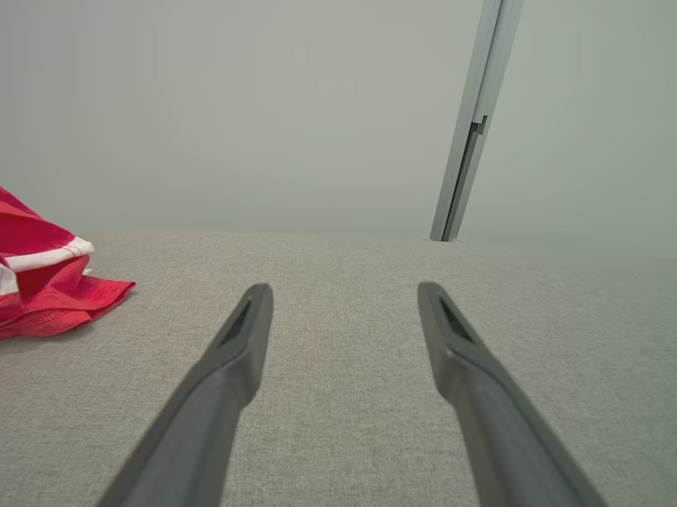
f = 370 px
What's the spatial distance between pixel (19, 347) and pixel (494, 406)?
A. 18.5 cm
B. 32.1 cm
B
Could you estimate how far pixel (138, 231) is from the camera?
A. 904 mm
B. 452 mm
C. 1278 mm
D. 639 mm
B
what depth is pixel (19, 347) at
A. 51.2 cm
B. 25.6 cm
B
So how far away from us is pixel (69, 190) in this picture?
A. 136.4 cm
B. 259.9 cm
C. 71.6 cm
C
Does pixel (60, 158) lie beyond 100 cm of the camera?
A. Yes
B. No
B
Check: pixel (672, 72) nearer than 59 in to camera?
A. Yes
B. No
A
